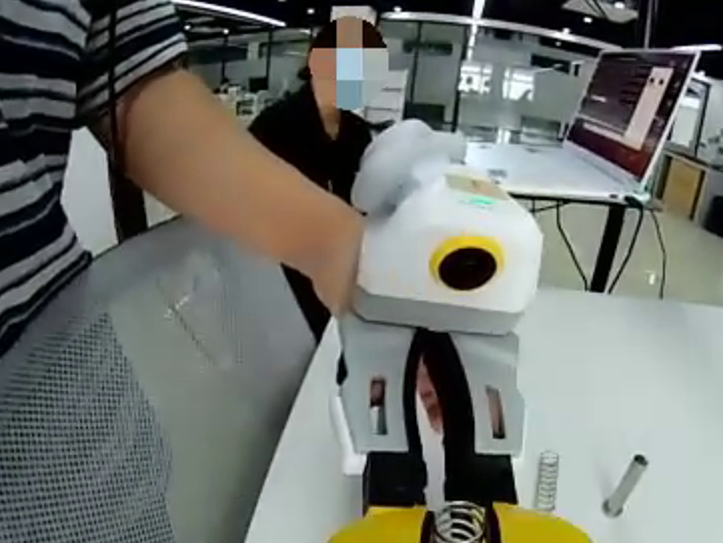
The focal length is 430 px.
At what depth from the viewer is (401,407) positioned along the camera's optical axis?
0.542 feet

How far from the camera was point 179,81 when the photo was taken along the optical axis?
263mm

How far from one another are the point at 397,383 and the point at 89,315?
0.668 feet

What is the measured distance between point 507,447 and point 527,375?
256 mm

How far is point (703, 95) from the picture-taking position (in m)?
4.022

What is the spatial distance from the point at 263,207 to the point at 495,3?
19.206 feet

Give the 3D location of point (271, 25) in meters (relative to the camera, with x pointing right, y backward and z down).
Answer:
(-1.349, -4.957, -3.312)

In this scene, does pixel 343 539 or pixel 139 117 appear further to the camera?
pixel 139 117

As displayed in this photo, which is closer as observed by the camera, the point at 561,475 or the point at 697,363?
the point at 561,475

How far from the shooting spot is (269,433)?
1.113ft

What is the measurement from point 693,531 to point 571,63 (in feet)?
19.541

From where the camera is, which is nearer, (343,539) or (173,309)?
(343,539)

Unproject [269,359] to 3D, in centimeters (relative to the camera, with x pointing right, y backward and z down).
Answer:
(-8.6, -37.7, 7.8)

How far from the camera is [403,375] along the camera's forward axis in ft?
0.572

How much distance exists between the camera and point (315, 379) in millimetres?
392

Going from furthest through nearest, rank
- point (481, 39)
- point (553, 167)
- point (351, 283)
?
point (481, 39) > point (553, 167) > point (351, 283)

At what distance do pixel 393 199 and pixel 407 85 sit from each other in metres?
5.839

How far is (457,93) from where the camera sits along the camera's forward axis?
5.273 meters

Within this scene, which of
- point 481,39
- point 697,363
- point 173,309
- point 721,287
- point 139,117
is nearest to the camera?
point 139,117

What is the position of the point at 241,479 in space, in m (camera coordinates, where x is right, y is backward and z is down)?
(-0.099, -0.290, 0.154)

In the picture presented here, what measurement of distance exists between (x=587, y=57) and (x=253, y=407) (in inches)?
237.47

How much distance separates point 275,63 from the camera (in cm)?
515.1

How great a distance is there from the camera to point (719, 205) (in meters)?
3.435
